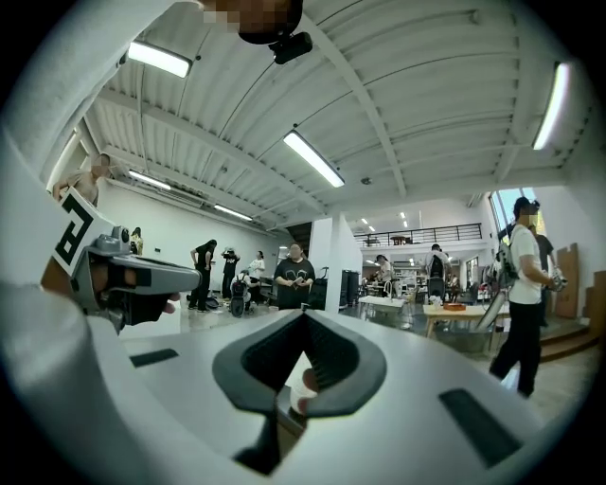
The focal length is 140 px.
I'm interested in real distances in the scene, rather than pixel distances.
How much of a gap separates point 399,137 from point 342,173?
0.928 metres

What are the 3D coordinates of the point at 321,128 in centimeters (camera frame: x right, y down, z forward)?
(20.1, -127.8, 137.2)

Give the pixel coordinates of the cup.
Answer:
(306, 380)

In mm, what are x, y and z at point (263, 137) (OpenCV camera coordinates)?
(-493, -1269, 1504)

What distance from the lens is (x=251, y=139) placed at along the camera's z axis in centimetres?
152.3

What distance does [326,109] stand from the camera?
1.156 m

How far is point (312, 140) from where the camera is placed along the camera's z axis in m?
1.530

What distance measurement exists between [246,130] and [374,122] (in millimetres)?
1466

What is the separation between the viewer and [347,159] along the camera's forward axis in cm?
175.5

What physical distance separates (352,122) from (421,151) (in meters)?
1.043

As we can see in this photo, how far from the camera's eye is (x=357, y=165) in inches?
71.76

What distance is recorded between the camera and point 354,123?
1.270 metres

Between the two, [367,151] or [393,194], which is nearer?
[367,151]

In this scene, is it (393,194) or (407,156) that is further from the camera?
(393,194)

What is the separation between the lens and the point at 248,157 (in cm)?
179.6

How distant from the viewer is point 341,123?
129.2 centimetres

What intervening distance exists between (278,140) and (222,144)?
0.772m
